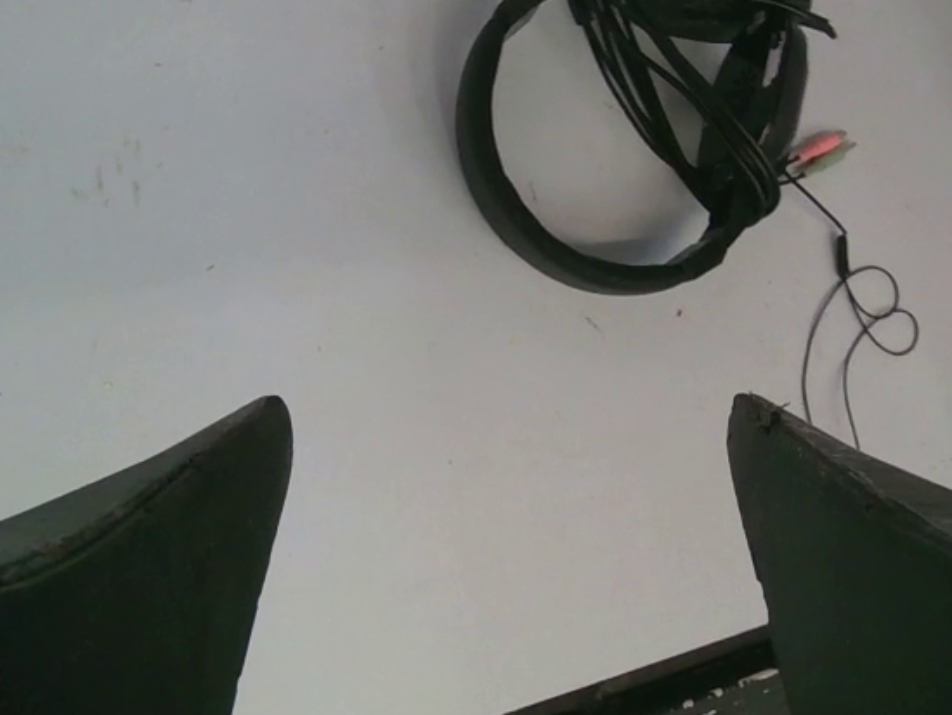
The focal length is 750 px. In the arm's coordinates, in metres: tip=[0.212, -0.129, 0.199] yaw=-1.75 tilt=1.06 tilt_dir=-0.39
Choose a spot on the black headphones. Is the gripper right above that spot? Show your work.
Black headphones: at (630, 115)
Going straight down, the gripper lands at: (363, 422)
Gap right in the image ≈ 0.134 m
Gap up in the image ≈ 0.158 m
Image right, in the arm's axes = (cos(yaw), sin(yaw)) = (cos(-1.75), sin(-1.75)) = (-0.178, -0.984)
Image up, in the arm's axes = (-sin(yaw), cos(yaw)) = (0.984, -0.178)
Move = gap right · image right + gap up · image up = 0.134 · (-0.178, -0.984) + 0.158 · (0.984, -0.178) = (0.132, -0.160) m
New position = tip + move = (0.212, -0.129) + (0.132, -0.160) = (0.344, -0.289) m
Distance to move = √(0.132² + (-0.160)²) = 0.207 m
Lined up (within 0.02 m)? 0.207 ≥ 0.02, so no
